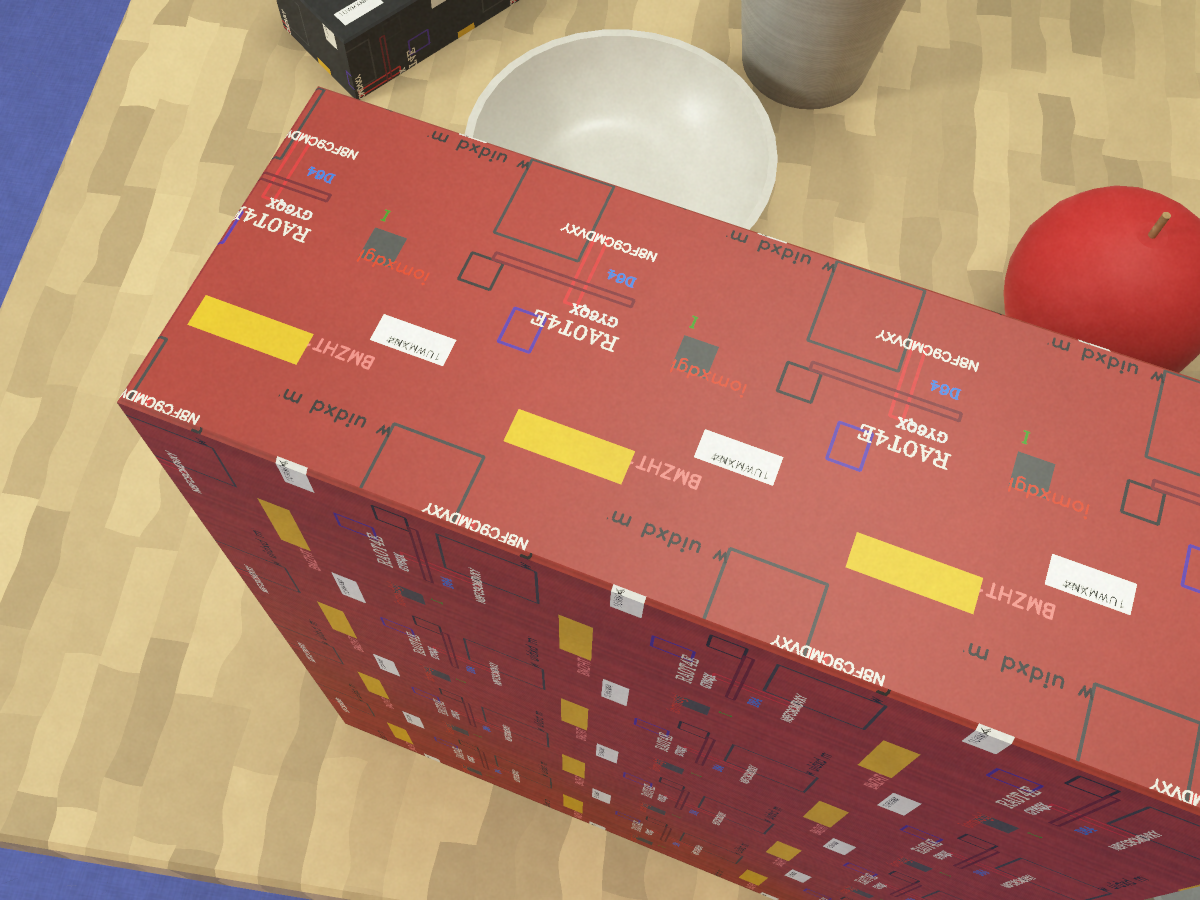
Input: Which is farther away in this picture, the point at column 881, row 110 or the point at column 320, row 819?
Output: The point at column 881, row 110.
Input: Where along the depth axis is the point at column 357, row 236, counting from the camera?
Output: Roughly 195 mm.
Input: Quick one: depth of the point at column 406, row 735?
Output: Roughly 346 mm.
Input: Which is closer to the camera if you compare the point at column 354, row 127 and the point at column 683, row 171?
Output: The point at column 354, row 127.
